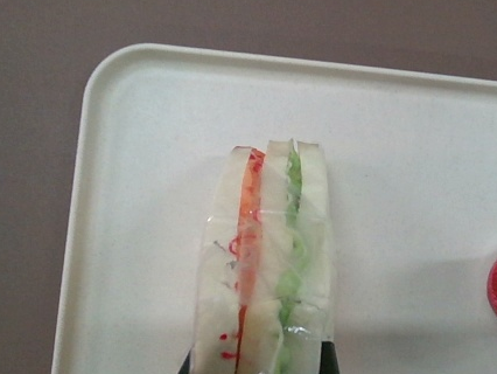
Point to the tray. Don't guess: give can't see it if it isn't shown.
x=440, y=159
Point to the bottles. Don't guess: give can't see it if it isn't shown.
can't see it
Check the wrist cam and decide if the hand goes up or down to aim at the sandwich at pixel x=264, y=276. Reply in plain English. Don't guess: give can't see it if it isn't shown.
Up in the wrist-cam view.
